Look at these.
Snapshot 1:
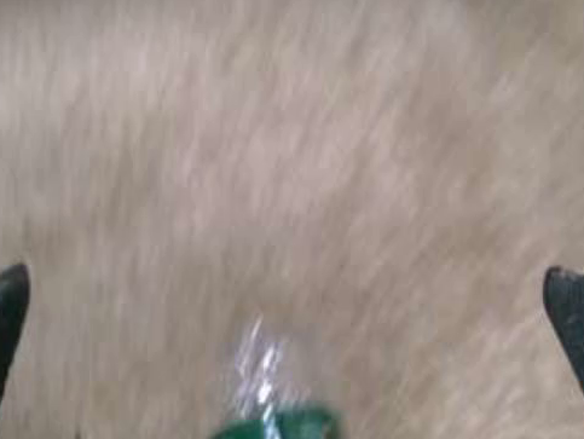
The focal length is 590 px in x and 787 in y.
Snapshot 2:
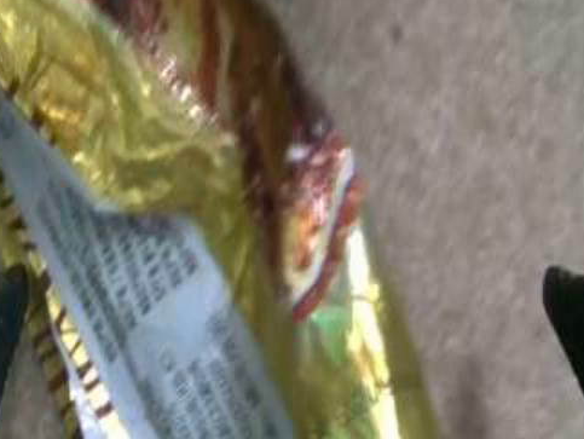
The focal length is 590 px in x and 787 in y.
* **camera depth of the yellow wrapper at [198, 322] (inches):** 5
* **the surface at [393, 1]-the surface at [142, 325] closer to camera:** surface at [142, 325]
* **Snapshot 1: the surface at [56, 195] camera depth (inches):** 13
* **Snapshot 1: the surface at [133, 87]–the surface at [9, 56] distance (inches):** 3
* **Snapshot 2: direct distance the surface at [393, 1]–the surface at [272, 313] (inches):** 4
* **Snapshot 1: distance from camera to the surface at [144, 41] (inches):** 15
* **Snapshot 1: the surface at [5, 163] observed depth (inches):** 13
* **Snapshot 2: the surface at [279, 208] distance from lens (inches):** 5
